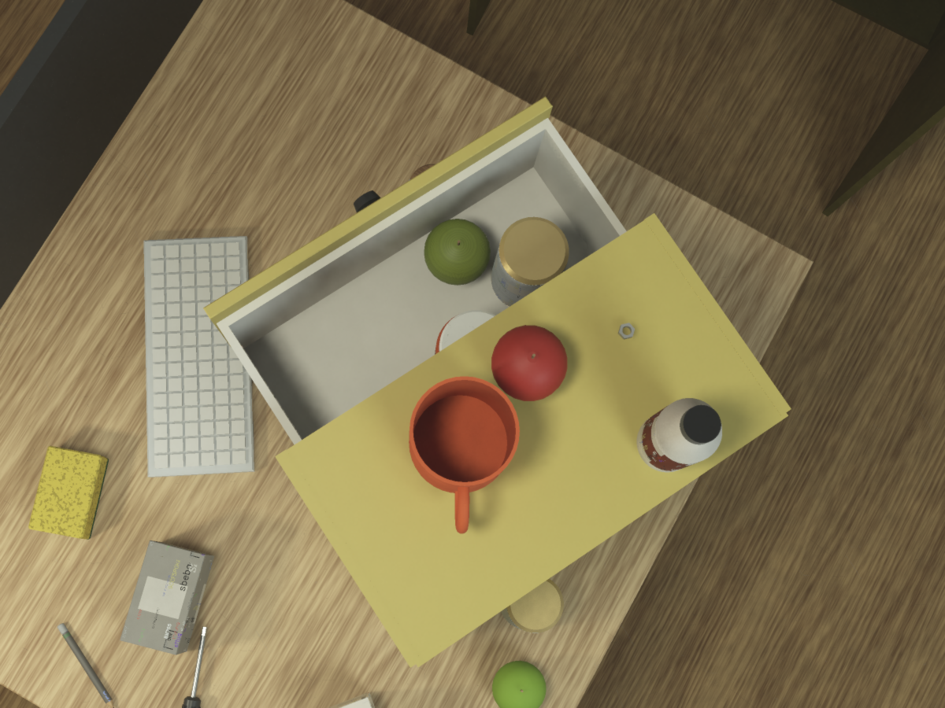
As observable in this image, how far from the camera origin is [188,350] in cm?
162.5

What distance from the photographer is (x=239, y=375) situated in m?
1.623

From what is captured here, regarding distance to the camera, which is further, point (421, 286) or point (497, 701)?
point (497, 701)

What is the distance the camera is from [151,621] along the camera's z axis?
1509 mm

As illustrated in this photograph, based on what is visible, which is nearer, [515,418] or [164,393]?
[515,418]

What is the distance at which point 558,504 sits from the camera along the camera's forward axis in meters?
1.138

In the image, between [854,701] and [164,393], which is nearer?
[164,393]

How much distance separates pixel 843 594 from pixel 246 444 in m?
1.361

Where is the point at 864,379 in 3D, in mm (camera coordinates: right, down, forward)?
(771, 50, 2556)

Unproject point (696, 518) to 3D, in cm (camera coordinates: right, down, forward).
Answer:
(43.0, 31.6, 249.2)

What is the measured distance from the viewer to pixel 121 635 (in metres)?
1.505

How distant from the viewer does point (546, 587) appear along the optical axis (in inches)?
58.84

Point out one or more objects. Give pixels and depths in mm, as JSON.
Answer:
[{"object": "can", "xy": [528, 258], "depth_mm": 1212}, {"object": "keyboard", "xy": [194, 360], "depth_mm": 1626}]

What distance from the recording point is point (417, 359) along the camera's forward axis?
1.314 meters

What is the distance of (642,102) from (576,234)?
136.2 centimetres

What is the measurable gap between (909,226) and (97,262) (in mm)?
1668

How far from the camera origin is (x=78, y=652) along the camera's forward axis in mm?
1564

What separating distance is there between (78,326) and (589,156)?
693 mm
